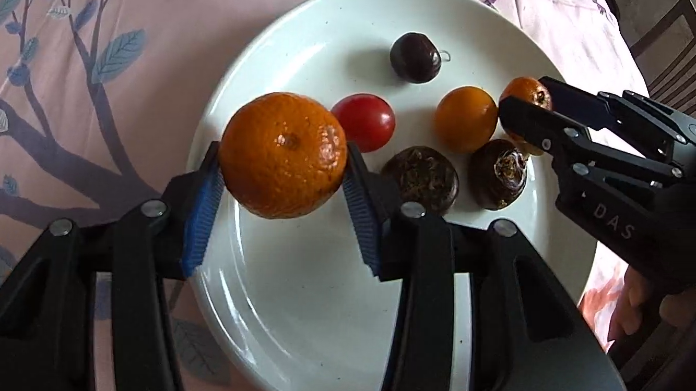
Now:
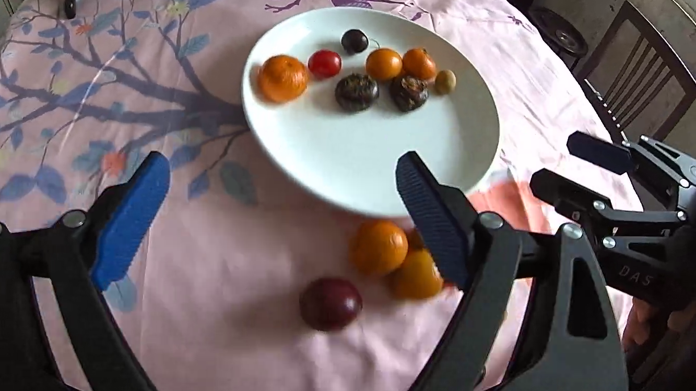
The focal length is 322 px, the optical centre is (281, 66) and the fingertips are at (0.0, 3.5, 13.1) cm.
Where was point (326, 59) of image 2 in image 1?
[368, 114]
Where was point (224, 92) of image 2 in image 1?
[158, 167]
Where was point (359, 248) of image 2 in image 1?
out of view
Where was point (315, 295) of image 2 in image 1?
out of view
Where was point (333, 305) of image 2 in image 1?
out of view
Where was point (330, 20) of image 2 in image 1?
[370, 7]
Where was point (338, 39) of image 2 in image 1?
[384, 45]
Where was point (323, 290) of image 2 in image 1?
out of view
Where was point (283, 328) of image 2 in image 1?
out of view
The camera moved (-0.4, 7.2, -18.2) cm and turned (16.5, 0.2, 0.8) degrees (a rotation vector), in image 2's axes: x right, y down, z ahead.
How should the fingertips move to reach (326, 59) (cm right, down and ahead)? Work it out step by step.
In image 1: (368, 114)
Lens distortion: small
With the camera's turn undone = (368, 114) rotated by (-16.5, -0.2, -0.8) degrees = (376, 215)
Parallax in y = 215 - 59 = 156 px
Pixels from centre = 215 - 66 = 149 px
Depth = (focal length · move down - pixels from centre · move ahead) / parallax = (322 · 7.2 - 149 · (-18.2)) / 156 = (2318.4 - (-2711.8)) / 156 = 5030.2 / 156 = 32.2 cm
Right of the camera = (x - centre x) · depth / focal length = (326 - 281) · 32.2 / 322 = 4.5 cm
Down from the camera = (y - centre y) · depth / focal length = (59 - 66) · 32.2 / 322 = -0.7 cm
Offset = (right, down, depth) - fingertips = (4.5, -0.7, 32.2) - (0.0, 3.5, 13.1) = (4.5, -4.2, 19.1) cm
Between the fingers? no
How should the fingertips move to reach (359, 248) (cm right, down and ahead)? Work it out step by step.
In image 1: out of view, so can't triangulate
Depth by eye ≈ 18.4 cm
Right of the camera ≈ 5.2 cm
Down from the camera ≈ 12.1 cm
Offset = (right, down, depth) - fingertips = (5.2, 12.1, 18.4) - (0.0, 3.5, 13.1) = (5.2, 8.6, 5.3) cm
Between the fingers? no
